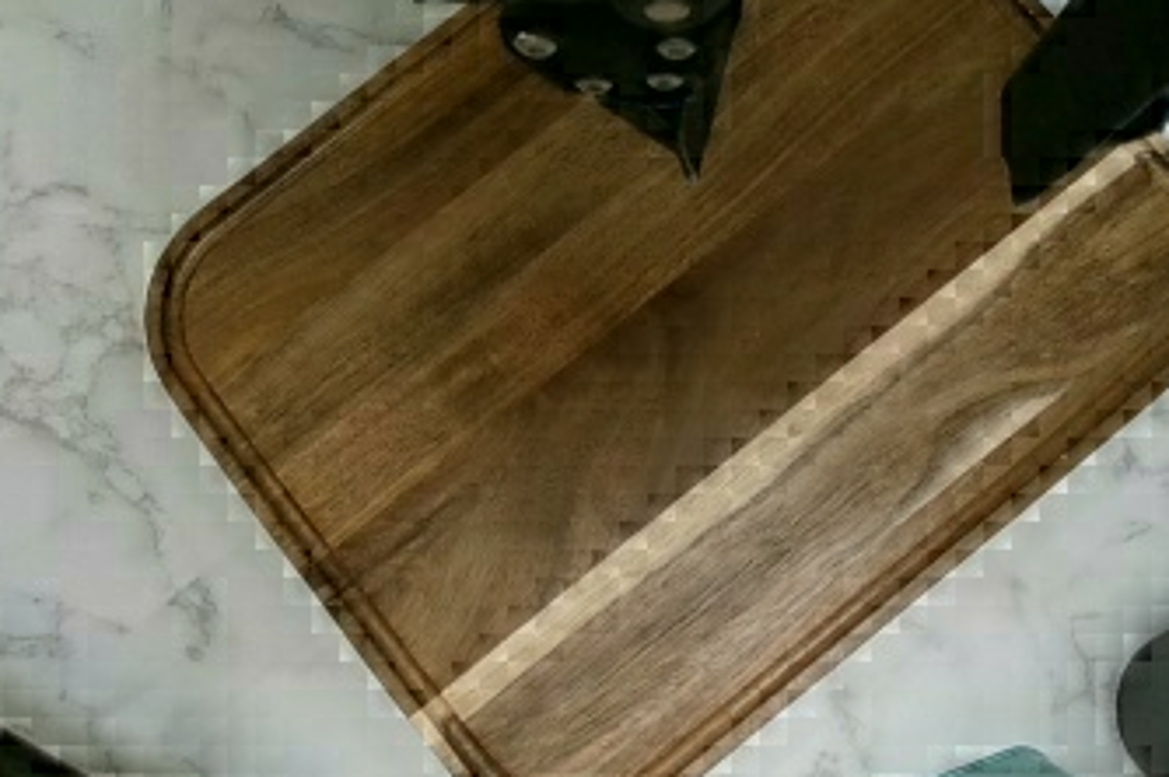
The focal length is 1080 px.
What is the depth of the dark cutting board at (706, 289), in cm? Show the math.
Physical size ≈ 38.9 cm
Opposite edges: (321, 598), (1045, 18)
Apparent size = √((1045 - 321)² + (598 - 18)²) = 928 px
Distance = focal length × physical size / apparent size = 1080 × 38.9 / 928 = 45.3 cm
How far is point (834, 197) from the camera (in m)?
0.46
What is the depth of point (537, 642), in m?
0.43
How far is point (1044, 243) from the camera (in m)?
0.45
